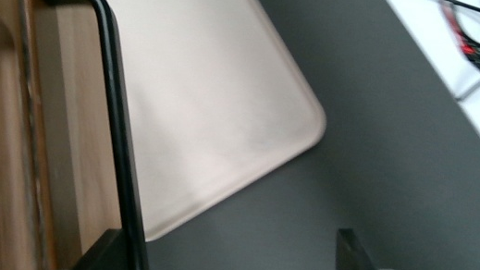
fingers to the tray @ (x=224, y=108) forward along the approach axis: 27.9 cm
the tray @ (x=224, y=108) offset left or right of the fingertips: Left by 2.3 cm
required vertical TCP shift to the tray @ (x=224, y=108), wrist frame: Up by 2.3 cm
